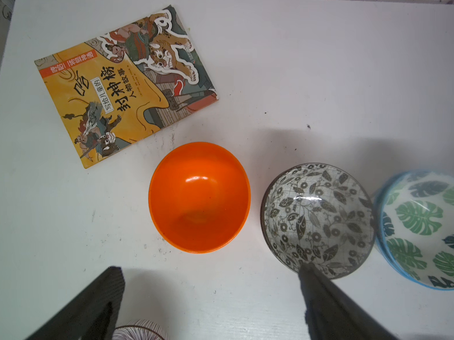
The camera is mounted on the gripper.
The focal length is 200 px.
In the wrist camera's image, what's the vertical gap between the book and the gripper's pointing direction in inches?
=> 2.2 inches up
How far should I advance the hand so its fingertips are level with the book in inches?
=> ~10.5 inches
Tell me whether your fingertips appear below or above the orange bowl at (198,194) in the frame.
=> below
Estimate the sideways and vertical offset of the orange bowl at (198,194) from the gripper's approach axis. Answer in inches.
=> 0.7 inches left, 2.6 inches down
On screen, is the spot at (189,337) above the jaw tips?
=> no
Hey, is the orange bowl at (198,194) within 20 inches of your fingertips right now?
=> yes
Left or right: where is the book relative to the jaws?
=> left
